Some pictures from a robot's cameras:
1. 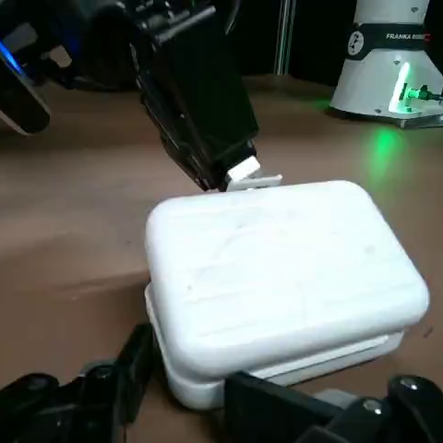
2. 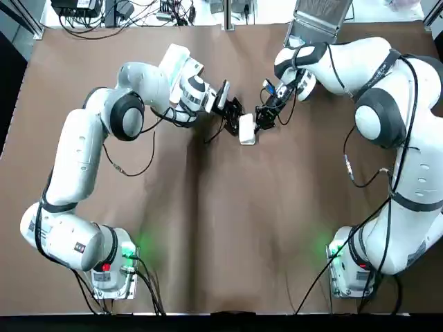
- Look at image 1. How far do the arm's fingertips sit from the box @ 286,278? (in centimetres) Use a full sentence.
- The box @ 286,278 is located 5.0 cm from the end effector's fingertips.
